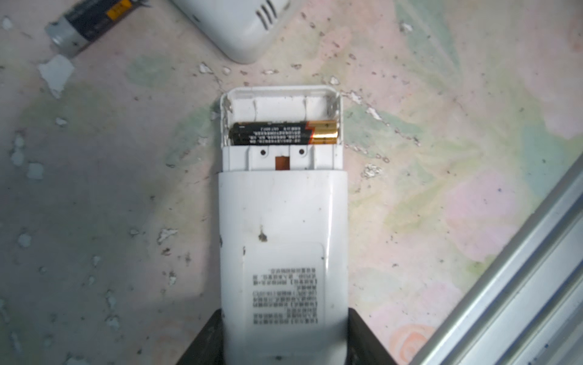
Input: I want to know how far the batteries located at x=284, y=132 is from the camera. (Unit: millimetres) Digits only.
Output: 85
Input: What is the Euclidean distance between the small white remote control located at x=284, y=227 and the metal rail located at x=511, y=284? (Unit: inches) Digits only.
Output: 5.7
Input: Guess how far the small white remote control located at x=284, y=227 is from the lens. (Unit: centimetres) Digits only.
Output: 8.1
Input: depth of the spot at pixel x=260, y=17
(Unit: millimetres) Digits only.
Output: 81
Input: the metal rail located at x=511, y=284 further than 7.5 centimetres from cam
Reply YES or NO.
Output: YES
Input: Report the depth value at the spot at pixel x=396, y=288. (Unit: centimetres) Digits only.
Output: 11.5
